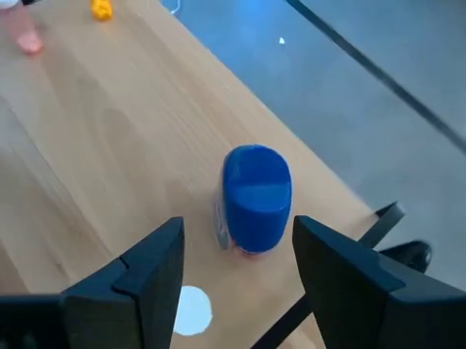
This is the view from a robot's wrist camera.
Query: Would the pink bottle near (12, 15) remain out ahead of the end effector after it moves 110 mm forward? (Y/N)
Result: Y.
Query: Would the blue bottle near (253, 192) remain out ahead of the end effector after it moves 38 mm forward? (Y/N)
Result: Y.
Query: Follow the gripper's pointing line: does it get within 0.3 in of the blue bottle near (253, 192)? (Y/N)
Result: N.
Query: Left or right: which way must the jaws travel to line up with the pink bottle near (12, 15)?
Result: Should be left.
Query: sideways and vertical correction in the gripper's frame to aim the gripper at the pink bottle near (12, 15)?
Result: Go 188 mm left and 92 mm up.
